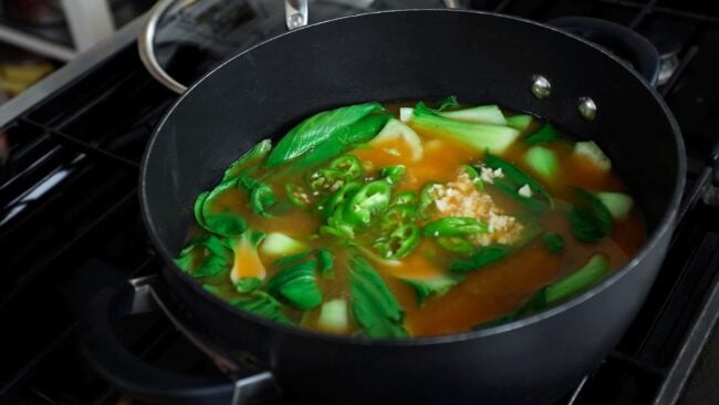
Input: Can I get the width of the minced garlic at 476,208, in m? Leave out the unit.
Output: 0.041
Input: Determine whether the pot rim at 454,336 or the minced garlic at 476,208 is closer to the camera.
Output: pot rim
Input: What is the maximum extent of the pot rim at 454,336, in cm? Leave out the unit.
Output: 23.8
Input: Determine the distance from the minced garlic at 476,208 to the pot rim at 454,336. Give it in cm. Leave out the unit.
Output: 17.9
